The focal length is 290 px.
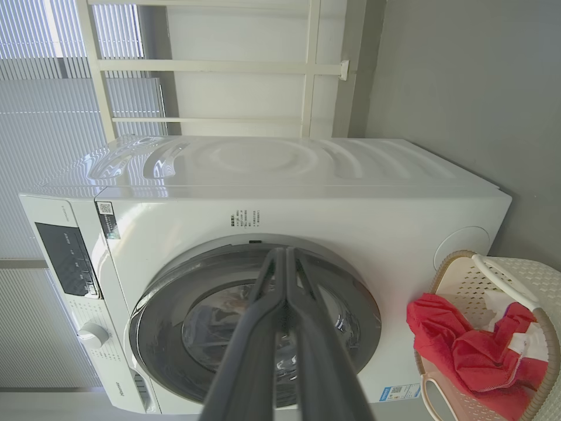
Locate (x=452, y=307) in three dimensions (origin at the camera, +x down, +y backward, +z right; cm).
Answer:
(15.1, -44.7, 26.8)

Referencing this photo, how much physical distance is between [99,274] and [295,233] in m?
0.329

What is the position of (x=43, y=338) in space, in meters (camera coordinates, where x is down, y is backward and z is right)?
(0.695, -1.494, -1.287)

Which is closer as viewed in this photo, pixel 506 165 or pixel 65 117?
pixel 506 165

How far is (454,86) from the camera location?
0.606m

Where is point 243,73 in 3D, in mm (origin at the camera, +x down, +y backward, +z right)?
(-483, -1002, -130)

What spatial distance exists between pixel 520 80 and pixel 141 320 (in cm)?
72.7

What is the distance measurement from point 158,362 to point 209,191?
1.135 ft

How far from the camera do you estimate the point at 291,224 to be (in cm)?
42.8

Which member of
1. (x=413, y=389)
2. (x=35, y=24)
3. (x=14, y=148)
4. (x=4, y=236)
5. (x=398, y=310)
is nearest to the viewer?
(x=398, y=310)

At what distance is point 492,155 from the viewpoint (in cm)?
51.0

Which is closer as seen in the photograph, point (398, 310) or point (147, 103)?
point (398, 310)

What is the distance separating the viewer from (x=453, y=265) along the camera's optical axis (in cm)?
44.6

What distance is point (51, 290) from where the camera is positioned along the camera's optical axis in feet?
4.483

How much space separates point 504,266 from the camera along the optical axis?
0.384m

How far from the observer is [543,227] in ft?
1.364

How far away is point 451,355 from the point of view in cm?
40.4

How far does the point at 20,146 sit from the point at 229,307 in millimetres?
1145

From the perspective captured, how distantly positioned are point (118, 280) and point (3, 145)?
1.069m

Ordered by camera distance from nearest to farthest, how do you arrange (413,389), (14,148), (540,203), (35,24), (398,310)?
1. (540,203)
2. (398,310)
3. (413,389)
4. (35,24)
5. (14,148)

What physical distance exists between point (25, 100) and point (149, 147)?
828 mm

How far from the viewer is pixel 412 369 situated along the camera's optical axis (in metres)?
0.650

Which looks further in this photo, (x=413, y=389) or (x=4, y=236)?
(x=4, y=236)
